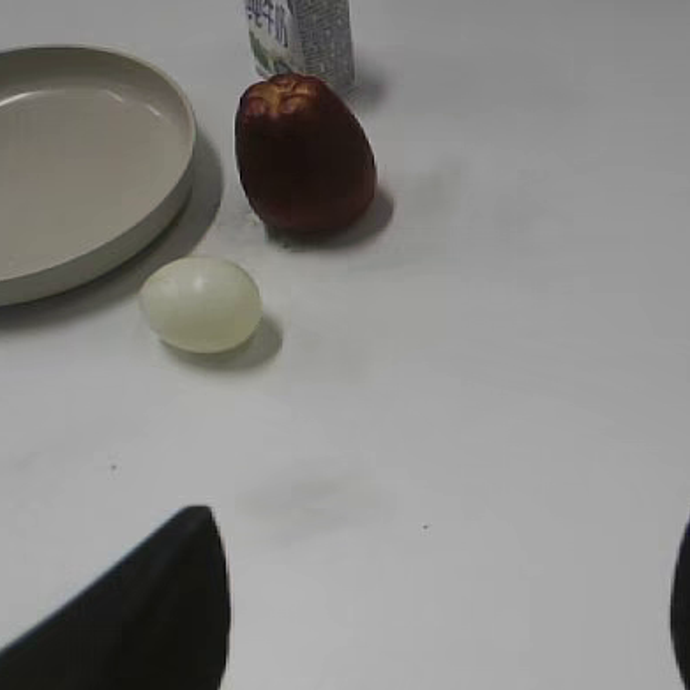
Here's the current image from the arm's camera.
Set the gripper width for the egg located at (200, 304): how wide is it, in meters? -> Approximately 0.053 meters.
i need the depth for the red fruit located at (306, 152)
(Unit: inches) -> It's about 16.1 inches away.
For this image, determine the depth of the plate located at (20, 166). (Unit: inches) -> That's 19.0 inches.
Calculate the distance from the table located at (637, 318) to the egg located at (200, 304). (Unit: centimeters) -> It's about 20.1 centimeters.
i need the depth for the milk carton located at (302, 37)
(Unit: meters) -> Close to 0.486 meters.
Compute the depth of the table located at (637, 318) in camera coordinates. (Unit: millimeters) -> About 415 millimeters from the camera.
